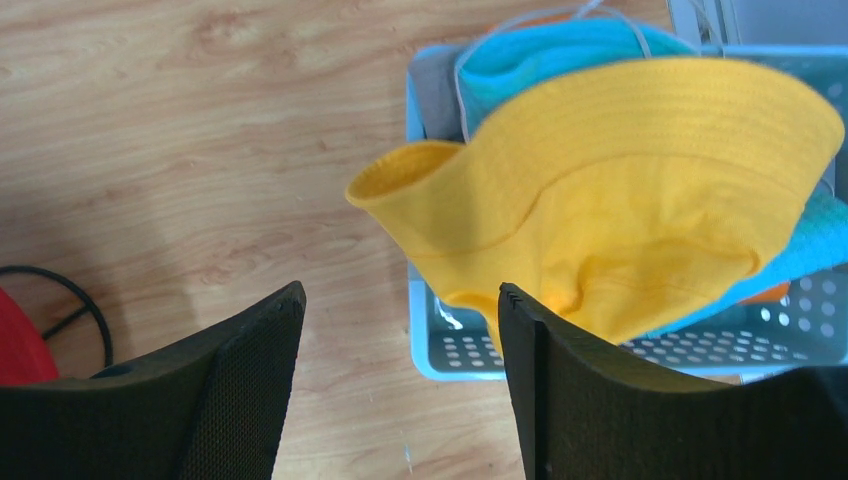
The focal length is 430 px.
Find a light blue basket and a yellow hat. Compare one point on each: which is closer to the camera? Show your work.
Light blue basket: at (758, 339), depth ~ 32.5 cm
Yellow hat: at (616, 199), depth ~ 24.7 cm
Depths: 24.7 < 32.5
Answer: yellow hat
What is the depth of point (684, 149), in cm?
23.7
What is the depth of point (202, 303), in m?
0.350
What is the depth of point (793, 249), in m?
0.255
